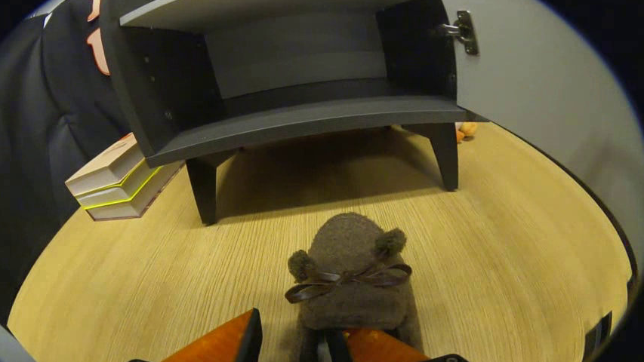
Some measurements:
camera to the spot at pixel (454, 316) distance pls
Use m.
Answer:
0.142 meters.
Need to know the nearer one: the open cabinet at (288, 53) or the spot at pixel (251, 263).
Answer:
The spot at pixel (251, 263).
How much is the distance from the spot at pixel (314, 79) to the open cabinet at (288, 53) (m)?
Answer:
0.076 meters.
depth from camera for the spot at pixel (314, 79)
Use m.
Answer:
0.427 meters.
From where the camera sits, does the spot at pixel (190, 274) lie nearer than the spot at pixel (103, 200)? True or false?
Answer:
True.
